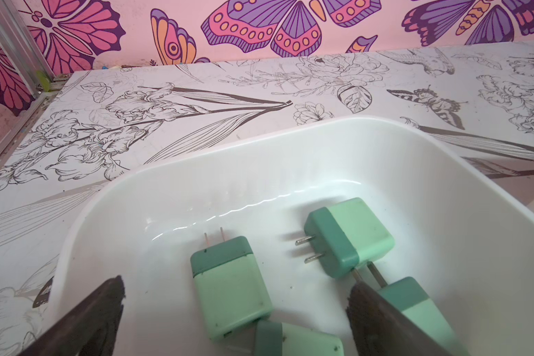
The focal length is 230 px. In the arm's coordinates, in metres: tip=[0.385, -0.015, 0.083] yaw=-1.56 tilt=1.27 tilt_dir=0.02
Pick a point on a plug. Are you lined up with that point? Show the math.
Plug: pixel (349, 238)
Going straight down, the gripper lands at: (239, 326)
Offset right in the picture ≈ 0.076 m
Offset up in the picture ≈ 0.047 m
Picture right, in the arm's axes = (cos(yaw), sin(yaw)) = (cos(-1.56), sin(-1.56)) = (0.011, -1.000)
Picture up, in the arm's axes = (-sin(yaw), cos(yaw)) = (1.000, 0.011)
Move = offset right · picture right + offset up · picture up = 0.076 · (0.011, -1.000) + 0.047 · (1.000, 0.011) = (0.048, -0.075) m
New position = tip + move = (0.385, -0.015) + (0.048, -0.075) = (0.433, -0.090) m
Distance to move = √(0.048² + (-0.075)²) = 0.089 m
Lined up (within 0.02 m)? 0.089 ≥ 0.02, so no
